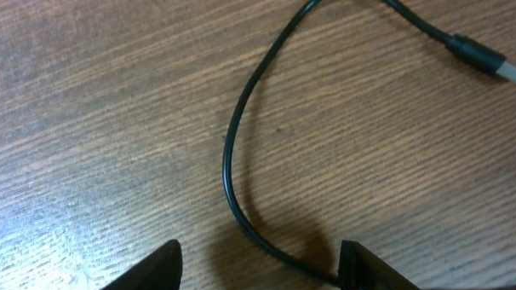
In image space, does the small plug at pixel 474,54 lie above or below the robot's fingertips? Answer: In the image, the small plug at pixel 474,54 is above the robot's fingertips.
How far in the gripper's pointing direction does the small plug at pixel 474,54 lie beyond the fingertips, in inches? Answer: Approx. 2.0 inches.
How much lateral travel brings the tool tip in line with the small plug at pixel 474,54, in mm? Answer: It's 88 millimetres right.
